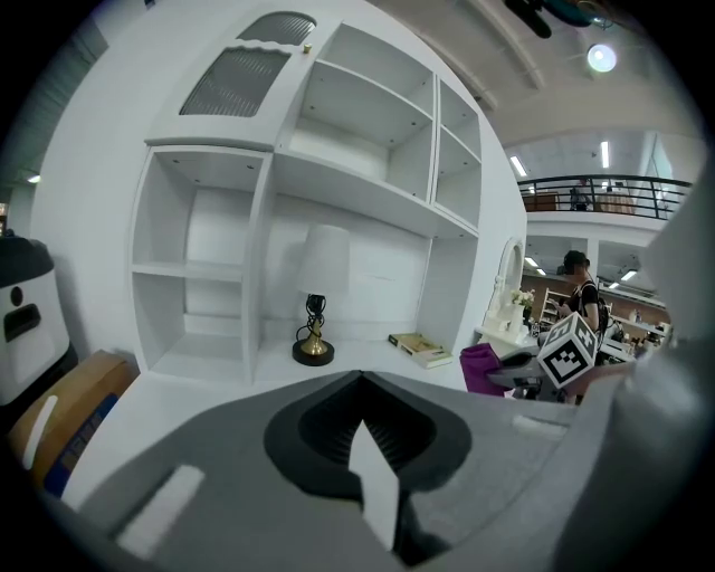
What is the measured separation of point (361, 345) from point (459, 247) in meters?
0.56

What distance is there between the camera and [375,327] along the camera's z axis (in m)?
0.70

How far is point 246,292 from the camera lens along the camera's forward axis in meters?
0.28

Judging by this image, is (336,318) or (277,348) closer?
(277,348)

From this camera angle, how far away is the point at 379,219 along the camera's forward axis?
62.6 cm

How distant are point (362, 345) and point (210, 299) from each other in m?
0.56

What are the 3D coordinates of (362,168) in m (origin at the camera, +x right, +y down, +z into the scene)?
(0.009, -0.452, 0.557)

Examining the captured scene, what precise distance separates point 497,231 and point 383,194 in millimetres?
1224

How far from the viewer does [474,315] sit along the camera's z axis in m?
1.09

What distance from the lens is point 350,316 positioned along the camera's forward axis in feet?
2.18

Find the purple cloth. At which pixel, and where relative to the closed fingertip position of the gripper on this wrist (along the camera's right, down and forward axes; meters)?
(483,366), offset (0.228, 0.099, 0.155)

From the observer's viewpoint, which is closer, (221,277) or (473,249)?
(221,277)

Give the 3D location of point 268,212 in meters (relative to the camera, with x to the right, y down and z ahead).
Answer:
(-0.234, -0.193, 0.381)

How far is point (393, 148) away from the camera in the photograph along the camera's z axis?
55.7 cm

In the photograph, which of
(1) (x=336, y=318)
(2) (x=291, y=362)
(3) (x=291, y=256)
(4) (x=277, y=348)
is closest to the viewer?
(2) (x=291, y=362)

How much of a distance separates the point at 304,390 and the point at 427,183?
52.9 cm

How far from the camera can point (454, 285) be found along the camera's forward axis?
0.64 meters

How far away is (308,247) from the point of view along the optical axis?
0.40 metres
